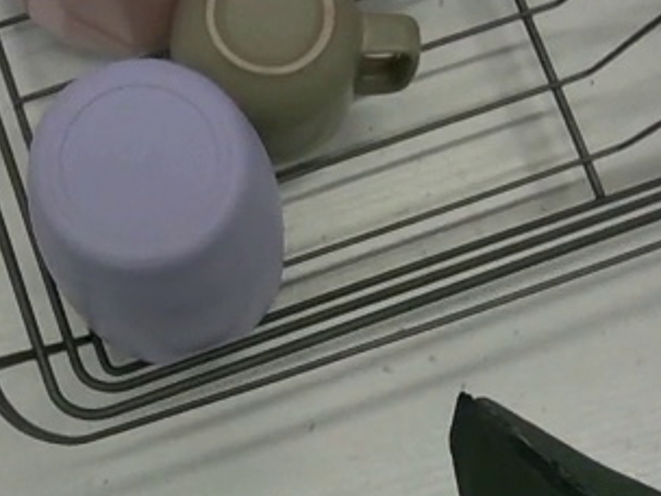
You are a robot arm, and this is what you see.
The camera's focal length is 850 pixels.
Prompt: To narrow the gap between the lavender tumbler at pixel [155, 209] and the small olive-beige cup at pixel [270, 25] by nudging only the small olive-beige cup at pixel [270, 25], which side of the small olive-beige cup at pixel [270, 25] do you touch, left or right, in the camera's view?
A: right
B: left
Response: A: right

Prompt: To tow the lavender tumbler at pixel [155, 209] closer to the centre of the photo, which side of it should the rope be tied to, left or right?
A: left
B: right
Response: B: right

